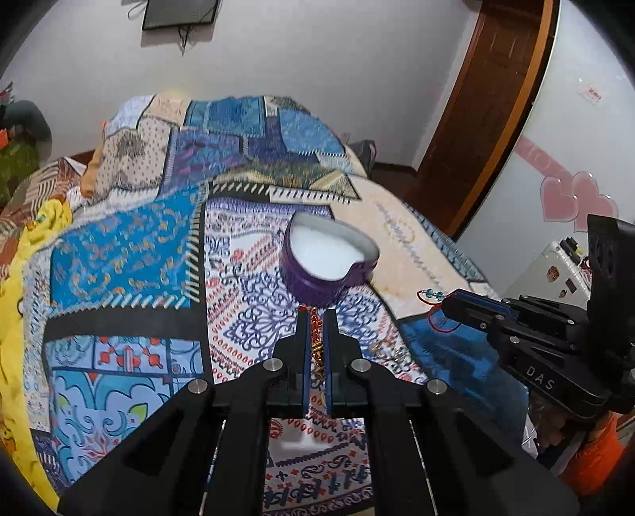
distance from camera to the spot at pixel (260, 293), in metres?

0.210 m

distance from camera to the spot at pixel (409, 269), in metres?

0.295 m

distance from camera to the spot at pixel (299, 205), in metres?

0.321 m

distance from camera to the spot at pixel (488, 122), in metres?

1.281 m

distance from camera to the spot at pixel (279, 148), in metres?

0.638 m

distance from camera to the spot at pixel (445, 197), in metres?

1.792 m

